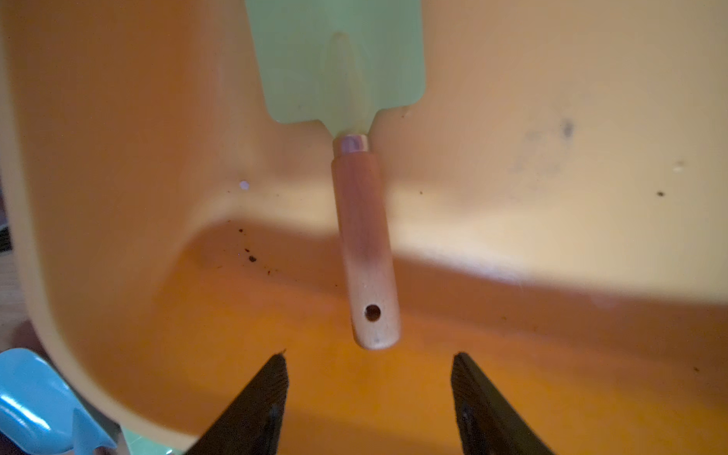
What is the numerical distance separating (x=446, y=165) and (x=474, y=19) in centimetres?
6.0

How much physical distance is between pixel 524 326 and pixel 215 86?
0.201 m

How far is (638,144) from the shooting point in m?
0.121

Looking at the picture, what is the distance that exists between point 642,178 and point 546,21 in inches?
3.33

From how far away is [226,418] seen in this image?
2.67 inches

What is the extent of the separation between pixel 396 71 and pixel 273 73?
0.056m

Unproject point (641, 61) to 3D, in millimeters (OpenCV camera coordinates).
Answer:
(123, -69, 112)

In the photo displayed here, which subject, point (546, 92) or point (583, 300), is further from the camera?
point (583, 300)

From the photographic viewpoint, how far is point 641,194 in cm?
12.6

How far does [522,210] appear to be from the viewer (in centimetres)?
13.2

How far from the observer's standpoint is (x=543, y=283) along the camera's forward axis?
14.2 cm

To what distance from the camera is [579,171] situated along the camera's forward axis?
0.125m

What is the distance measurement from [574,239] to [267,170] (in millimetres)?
163

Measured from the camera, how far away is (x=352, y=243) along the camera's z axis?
11.4 centimetres

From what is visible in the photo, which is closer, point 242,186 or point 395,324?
point 395,324

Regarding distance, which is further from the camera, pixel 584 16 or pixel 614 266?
pixel 614 266

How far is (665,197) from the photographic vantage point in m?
0.126

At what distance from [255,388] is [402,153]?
107mm

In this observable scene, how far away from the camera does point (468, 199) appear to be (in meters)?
0.133

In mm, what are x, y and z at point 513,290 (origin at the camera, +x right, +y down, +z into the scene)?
(83, 32, 144)

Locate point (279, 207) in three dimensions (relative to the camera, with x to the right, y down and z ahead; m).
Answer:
(-0.044, -0.010, 0.138)
